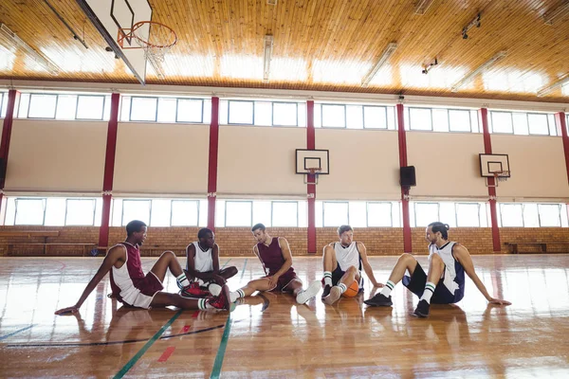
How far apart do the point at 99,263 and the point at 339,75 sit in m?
9.57

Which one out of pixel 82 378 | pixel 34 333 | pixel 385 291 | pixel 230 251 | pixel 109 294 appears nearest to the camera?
pixel 82 378

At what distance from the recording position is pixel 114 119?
1202 cm

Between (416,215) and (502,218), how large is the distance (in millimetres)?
3554

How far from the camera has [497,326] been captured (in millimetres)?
2516

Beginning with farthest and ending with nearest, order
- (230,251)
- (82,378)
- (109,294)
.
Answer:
(230,251) → (109,294) → (82,378)

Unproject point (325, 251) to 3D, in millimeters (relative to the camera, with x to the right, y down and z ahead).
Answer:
(488, 734, 3816)

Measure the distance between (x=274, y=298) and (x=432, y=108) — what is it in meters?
12.6

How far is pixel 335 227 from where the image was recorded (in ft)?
41.1

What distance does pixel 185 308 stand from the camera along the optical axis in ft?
10.1

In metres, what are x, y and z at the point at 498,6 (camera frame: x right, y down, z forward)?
(5.15, -4.42, 7.78)

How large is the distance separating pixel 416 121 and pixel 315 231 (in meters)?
6.23

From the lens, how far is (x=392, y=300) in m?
3.38

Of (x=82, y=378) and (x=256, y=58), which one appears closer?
(x=82, y=378)

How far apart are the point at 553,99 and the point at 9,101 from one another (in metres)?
21.2

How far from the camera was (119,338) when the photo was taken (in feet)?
7.32

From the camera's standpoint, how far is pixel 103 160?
11.8 metres

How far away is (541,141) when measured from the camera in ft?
44.2

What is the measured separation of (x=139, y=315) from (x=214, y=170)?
953 centimetres

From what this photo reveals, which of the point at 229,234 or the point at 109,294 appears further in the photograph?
the point at 229,234

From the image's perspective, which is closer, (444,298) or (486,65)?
(444,298)

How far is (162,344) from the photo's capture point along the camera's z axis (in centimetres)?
212

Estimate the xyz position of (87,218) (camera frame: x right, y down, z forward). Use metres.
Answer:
(-7.19, 1.06, 11.80)
